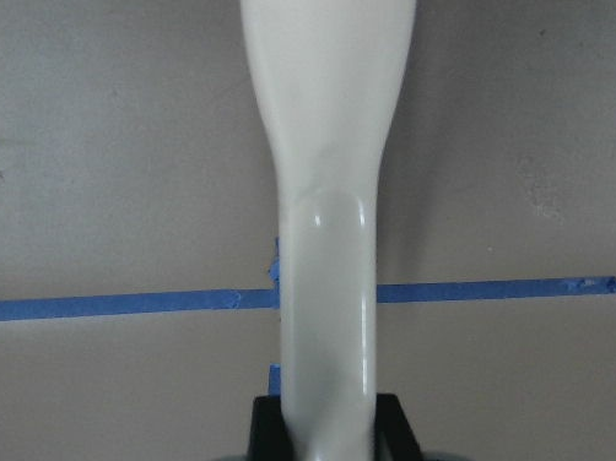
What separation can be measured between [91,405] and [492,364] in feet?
0.614

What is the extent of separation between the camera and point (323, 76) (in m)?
0.122

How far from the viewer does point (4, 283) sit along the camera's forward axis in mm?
220

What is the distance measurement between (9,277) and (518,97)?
0.206m

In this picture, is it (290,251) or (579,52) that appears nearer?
(290,251)

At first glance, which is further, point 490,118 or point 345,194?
point 490,118

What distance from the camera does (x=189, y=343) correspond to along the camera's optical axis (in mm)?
245

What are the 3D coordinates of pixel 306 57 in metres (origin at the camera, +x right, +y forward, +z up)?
(0.000, 0.122, 0.037)

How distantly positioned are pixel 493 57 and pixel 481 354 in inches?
5.46

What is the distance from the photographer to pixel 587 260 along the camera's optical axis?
25.6 cm

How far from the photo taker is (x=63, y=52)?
18.3cm

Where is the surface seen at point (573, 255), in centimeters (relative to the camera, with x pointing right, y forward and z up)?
(11.5, 25.4, -1.1)

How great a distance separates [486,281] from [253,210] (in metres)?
0.109

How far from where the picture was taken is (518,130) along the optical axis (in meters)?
0.220

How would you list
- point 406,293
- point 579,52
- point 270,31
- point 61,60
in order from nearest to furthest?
point 270,31 < point 61,60 < point 579,52 < point 406,293

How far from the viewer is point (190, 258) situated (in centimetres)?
22.4

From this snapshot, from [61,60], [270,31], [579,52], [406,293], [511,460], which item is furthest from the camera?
[511,460]

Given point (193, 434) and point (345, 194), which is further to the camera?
point (193, 434)

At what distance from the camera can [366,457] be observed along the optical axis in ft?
0.442

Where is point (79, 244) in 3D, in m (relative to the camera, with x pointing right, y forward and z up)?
(-0.088, 0.217, -0.005)

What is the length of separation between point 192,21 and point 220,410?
0.565 ft

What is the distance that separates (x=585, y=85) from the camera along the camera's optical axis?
216 mm
